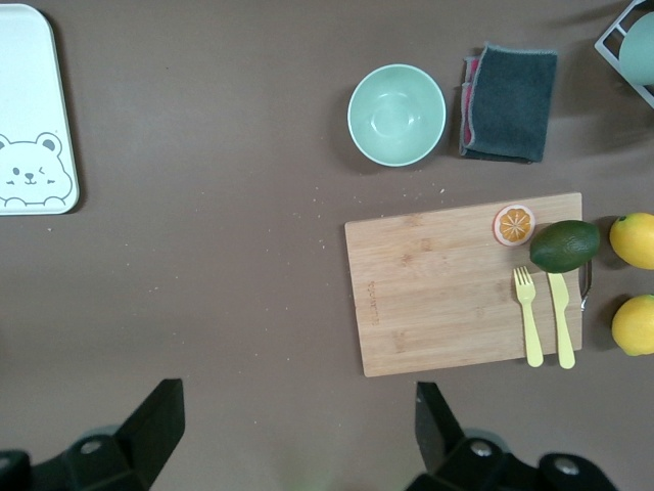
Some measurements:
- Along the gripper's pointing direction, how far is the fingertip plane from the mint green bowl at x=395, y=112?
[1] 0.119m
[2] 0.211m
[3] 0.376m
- [3] 0.376m
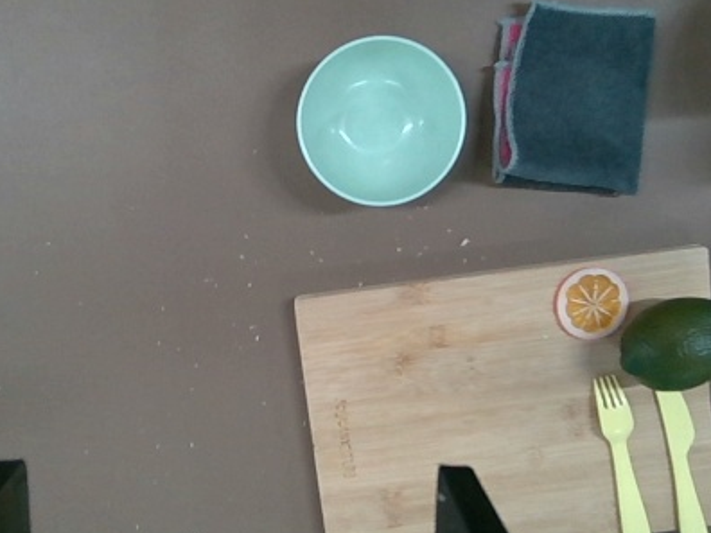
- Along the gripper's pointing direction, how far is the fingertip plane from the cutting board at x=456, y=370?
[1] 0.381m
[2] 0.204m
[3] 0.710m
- [1] 0.381m
